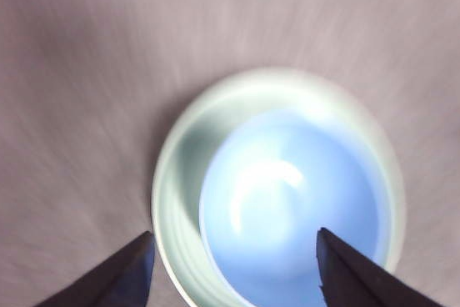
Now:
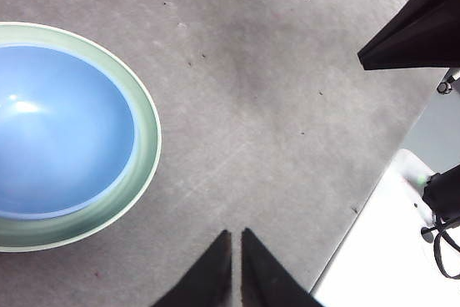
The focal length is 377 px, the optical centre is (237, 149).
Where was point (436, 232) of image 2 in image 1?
out of view
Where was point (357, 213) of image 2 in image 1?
out of view
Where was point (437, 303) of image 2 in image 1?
out of view
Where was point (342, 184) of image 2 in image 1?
out of view
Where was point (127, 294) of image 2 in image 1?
out of view
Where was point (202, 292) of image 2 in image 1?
on the gripper
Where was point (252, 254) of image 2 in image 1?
on the gripper
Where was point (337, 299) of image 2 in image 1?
out of view
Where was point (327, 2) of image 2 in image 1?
out of view
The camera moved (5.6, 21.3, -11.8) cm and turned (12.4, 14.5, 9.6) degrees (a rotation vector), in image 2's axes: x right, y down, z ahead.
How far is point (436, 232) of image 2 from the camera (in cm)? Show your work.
Match in image 1: out of view, so can't triangulate
Depth by eye ≈ 46.7 cm
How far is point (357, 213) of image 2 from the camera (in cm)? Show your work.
Match in image 1: out of view, so can't triangulate
Depth by eye ≈ 43.4 cm
